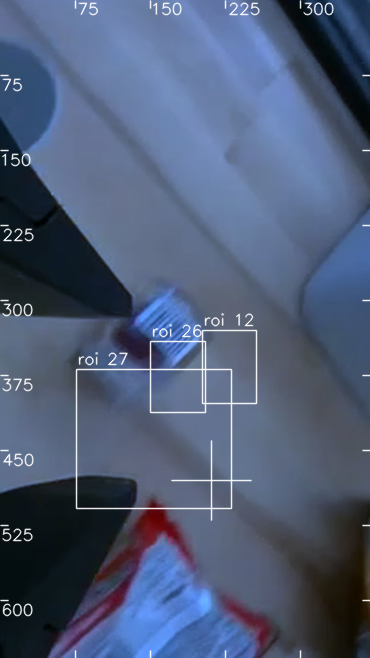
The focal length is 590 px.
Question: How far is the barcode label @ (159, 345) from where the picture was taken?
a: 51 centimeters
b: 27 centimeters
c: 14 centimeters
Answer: b: 27 centimeters

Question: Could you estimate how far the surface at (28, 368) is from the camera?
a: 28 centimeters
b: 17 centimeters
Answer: a: 28 centimeters

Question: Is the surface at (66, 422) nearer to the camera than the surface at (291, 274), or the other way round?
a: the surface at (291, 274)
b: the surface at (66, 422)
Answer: b: the surface at (66, 422)

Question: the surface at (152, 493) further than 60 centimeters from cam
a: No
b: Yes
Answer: a: No

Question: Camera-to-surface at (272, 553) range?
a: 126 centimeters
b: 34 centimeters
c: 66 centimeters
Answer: b: 34 centimeters

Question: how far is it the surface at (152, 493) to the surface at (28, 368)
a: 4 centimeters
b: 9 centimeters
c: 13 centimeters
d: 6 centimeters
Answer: b: 9 centimeters

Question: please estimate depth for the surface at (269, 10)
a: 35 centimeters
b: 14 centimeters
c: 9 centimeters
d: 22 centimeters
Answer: a: 35 centimeters

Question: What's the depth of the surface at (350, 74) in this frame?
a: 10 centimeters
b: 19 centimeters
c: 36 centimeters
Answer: c: 36 centimeters

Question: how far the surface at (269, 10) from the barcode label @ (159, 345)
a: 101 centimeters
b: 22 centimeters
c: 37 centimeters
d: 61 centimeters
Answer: b: 22 centimeters

